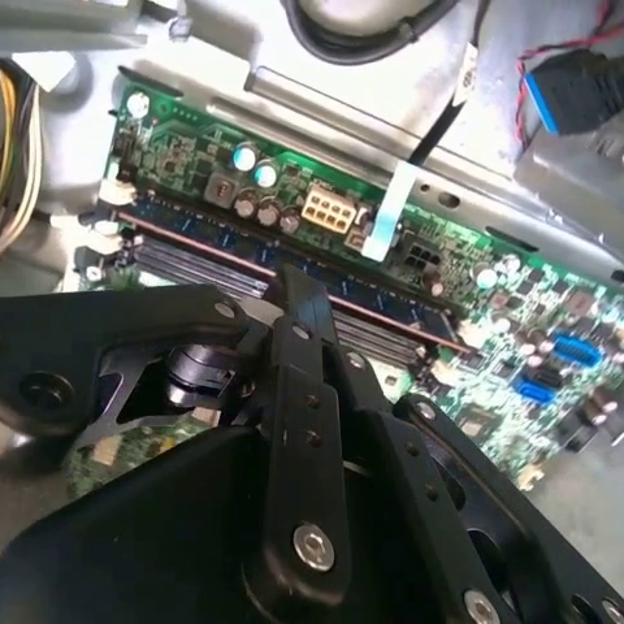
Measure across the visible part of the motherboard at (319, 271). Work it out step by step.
Physical size: about 24.1 cm
Opposite edges: (106, 173), (618, 409)
Size in the image = sqrt((618 - 106)^2 + (409 - 173)^2) = 564 px
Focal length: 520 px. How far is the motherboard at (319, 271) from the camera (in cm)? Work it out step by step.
Depth = focal length * physical size / size in the image = 520 * 24.1 / 564 = 22.2 cm
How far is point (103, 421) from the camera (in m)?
0.092
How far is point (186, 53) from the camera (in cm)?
18.4
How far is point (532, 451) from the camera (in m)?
0.255
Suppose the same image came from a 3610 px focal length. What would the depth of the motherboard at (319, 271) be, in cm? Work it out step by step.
Depth = focal length * physical size / size in the image = 3610 * 24.1 / 564 = 154.3 cm
